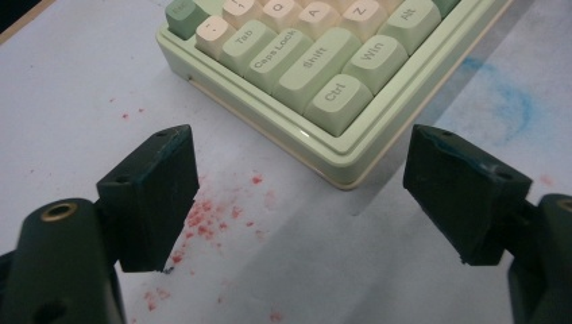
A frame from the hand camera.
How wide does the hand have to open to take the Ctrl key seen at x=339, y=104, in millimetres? About 23 mm.
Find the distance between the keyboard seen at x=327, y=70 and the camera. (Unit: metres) About 0.119 m.
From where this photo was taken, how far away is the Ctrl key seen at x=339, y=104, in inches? About 4.3 in.
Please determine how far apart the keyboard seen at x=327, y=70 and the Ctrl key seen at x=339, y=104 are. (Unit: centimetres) About 1.9 cm.
